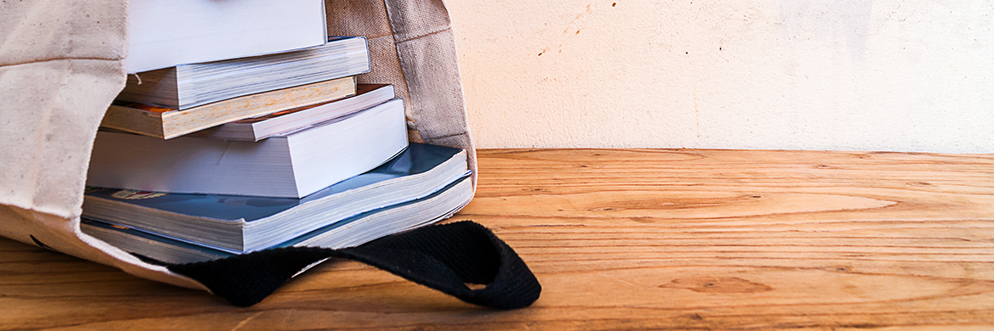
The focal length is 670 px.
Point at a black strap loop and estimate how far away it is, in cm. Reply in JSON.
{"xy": [392, 256], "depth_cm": 40.6}
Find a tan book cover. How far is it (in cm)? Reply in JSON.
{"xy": [222, 109], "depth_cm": 46.6}
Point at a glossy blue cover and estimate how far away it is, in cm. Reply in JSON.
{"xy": [273, 206], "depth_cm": 46.3}
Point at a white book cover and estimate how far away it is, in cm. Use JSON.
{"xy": [251, 158], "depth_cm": 48.2}
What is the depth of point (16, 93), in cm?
41.3
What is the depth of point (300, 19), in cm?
51.8
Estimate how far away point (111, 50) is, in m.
0.382
